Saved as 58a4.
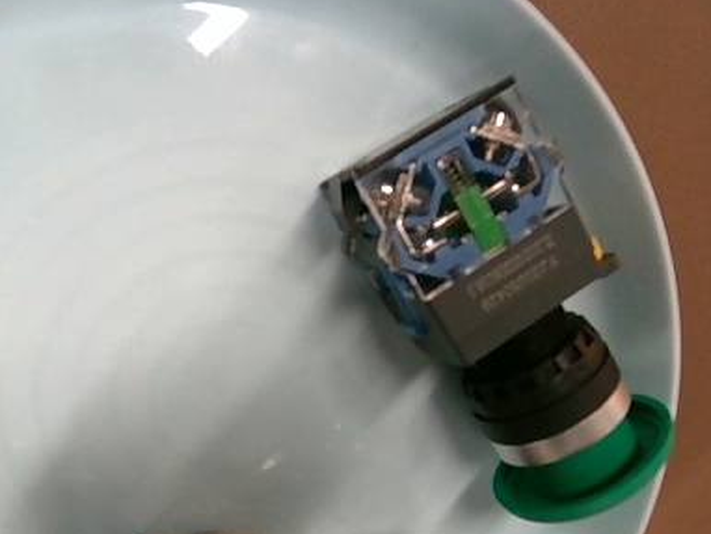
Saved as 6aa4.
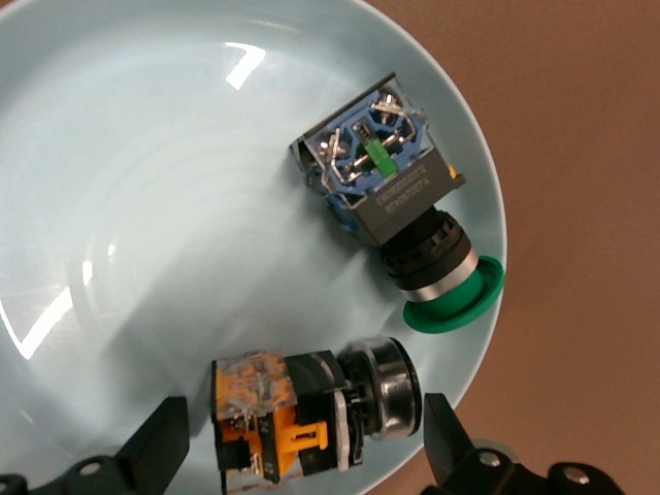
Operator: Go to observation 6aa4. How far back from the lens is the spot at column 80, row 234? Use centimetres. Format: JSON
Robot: {"value_cm": 12.6}
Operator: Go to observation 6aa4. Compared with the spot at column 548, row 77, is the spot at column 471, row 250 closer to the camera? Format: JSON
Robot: {"value": true}
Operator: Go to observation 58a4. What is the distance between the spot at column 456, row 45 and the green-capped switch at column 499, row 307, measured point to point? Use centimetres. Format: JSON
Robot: {"value_cm": 5.3}
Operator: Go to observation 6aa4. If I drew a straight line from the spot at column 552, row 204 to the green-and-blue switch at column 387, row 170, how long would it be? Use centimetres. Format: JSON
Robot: {"value_cm": 9.5}
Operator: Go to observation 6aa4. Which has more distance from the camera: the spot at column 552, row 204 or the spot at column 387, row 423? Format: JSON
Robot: {"value": "spot at column 552, row 204"}
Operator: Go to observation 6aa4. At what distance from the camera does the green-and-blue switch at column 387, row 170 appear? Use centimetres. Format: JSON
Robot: {"value_cm": 11.7}
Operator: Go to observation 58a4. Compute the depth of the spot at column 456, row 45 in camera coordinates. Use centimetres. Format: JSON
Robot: {"value_cm": 14.4}
